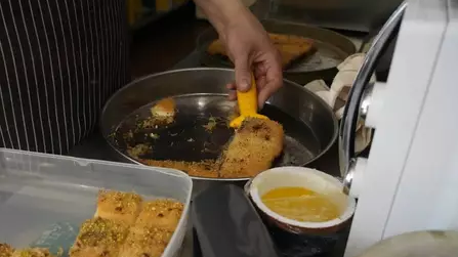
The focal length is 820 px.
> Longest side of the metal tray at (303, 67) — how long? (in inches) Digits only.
10.7
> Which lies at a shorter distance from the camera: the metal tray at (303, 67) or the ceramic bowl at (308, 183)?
ceramic bowl
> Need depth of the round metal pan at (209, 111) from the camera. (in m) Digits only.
1.171
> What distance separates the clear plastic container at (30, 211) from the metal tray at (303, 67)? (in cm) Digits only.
60.9
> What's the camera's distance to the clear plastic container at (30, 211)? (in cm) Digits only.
93.3
